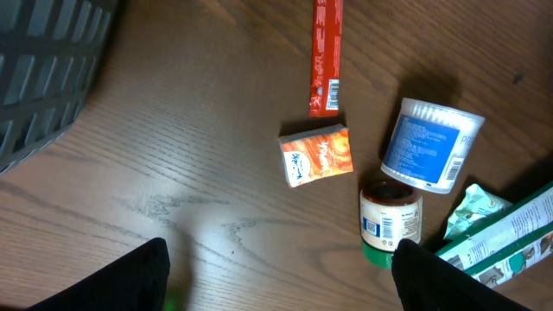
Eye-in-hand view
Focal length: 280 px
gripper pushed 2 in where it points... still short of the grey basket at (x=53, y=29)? yes
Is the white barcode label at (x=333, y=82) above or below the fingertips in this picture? The white barcode label at (x=333, y=82) appears above the fingertips in the picture.
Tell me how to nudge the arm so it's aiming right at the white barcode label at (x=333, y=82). Aligning the claw with the white barcode label at (x=333, y=82) in the gripper's own frame takes 2.3 in right and 0.4 in up.
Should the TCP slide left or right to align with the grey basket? The grey basket lies to the gripper's left.
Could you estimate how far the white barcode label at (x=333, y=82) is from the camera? Seen from the camera, the white barcode label at (x=333, y=82) lies at a depth of 11.7 in.
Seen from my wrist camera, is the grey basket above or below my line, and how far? In the wrist view, the vertical jog that puts the tool tip in line with the grey basket is 2.6 in up.
